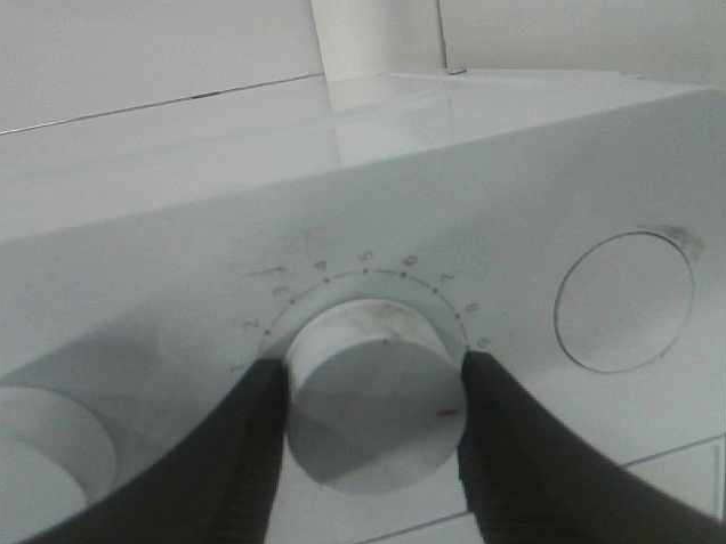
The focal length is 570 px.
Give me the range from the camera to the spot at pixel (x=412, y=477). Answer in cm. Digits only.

11.2

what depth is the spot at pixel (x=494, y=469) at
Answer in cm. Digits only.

9.2

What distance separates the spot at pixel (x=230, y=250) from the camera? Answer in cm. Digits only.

11.1

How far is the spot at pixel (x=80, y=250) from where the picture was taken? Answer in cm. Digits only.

10.9

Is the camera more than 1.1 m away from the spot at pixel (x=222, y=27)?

No.

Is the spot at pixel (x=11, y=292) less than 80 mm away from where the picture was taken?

No.

